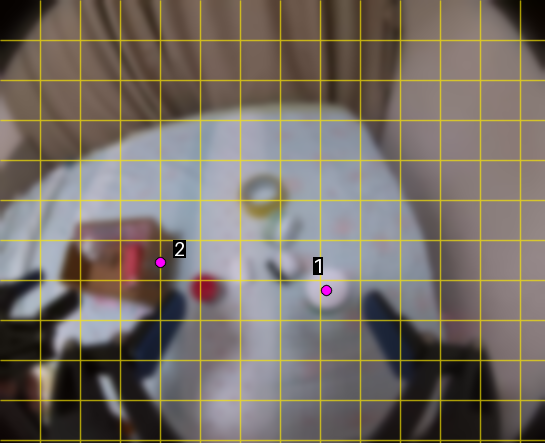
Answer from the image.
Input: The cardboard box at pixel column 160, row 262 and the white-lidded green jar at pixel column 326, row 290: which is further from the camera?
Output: the cardboard box
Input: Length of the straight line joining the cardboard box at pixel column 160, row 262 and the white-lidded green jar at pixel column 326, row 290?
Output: about 300 mm
